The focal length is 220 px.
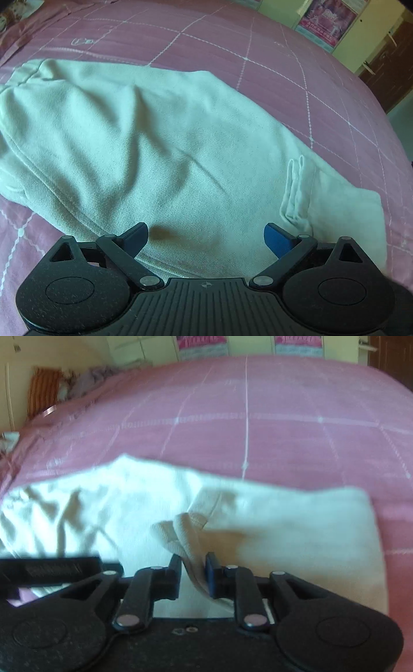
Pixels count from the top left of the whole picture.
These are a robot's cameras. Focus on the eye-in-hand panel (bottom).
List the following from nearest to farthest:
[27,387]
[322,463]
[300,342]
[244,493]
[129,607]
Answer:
1. [129,607]
2. [244,493]
3. [322,463]
4. [27,387]
5. [300,342]

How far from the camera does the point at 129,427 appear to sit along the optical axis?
473 millimetres

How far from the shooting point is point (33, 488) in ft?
1.166

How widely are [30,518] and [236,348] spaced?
1675 millimetres

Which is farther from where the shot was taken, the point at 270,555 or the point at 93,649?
the point at 270,555

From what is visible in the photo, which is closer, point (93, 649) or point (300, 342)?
point (93, 649)

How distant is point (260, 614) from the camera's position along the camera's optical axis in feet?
0.199

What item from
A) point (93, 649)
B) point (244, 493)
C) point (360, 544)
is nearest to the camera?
point (93, 649)

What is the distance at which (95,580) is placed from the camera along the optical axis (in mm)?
79

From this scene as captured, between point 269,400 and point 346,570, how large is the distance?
399mm

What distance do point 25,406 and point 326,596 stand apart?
1284 mm

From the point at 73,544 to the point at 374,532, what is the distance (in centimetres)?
37.5

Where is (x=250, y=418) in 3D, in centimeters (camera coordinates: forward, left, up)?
(39.9, -8.7, 16.8)

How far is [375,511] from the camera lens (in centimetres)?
22.1

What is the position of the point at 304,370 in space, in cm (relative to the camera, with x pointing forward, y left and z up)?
(65.3, -38.0, 50.6)

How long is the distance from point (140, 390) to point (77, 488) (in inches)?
22.28

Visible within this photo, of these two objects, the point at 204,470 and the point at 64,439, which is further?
the point at 64,439

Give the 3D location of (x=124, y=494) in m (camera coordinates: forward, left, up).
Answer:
(0.308, 0.122, 0.014)

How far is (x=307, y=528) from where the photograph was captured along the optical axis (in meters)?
0.216

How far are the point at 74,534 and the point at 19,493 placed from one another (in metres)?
0.238

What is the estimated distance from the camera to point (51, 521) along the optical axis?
269 mm

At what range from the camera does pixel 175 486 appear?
29.0 centimetres

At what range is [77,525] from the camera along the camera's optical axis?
27.1 cm
